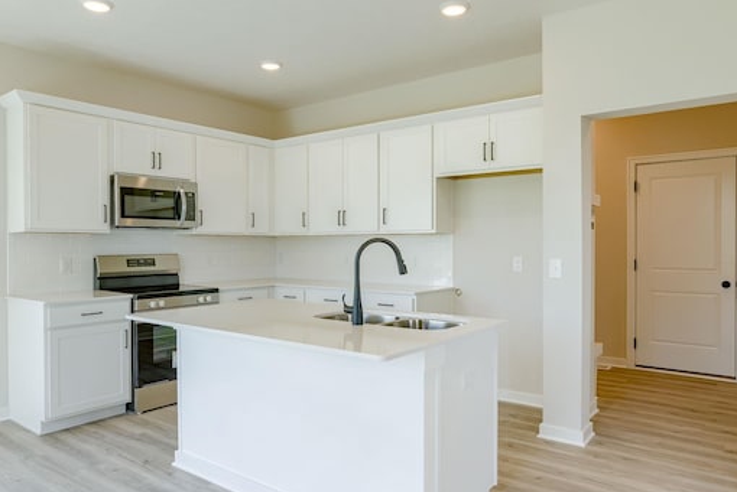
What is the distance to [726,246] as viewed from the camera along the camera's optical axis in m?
5.07

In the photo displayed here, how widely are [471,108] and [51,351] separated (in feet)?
11.2

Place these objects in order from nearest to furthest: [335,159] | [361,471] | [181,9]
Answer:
[361,471] < [181,9] < [335,159]

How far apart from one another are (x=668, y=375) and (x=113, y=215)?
17.0 feet

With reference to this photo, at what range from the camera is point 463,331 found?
231 cm

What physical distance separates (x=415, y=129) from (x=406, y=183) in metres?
0.45

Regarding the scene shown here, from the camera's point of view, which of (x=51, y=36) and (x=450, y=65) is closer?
(x=51, y=36)

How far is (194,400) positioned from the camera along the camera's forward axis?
2.89m

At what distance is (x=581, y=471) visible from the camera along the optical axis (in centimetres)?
299

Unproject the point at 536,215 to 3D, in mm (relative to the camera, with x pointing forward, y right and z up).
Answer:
(4230, 1304, 233)

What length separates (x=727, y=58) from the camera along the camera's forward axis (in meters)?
2.95

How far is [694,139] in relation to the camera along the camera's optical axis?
5.22m

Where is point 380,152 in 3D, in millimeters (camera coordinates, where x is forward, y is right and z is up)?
(4666, 102, 809)

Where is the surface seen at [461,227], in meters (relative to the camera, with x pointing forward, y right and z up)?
(4.60, 0.79, 0.16)

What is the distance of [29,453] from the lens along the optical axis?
3133mm

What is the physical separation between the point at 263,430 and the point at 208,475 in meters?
0.53

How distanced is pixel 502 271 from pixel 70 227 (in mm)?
3309

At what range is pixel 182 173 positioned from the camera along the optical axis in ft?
14.9

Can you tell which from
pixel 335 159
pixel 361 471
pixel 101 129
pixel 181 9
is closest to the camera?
pixel 361 471

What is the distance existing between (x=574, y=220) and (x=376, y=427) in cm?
200

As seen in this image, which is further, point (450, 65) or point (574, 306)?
point (450, 65)

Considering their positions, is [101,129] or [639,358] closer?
[101,129]

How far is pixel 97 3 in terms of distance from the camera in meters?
3.14
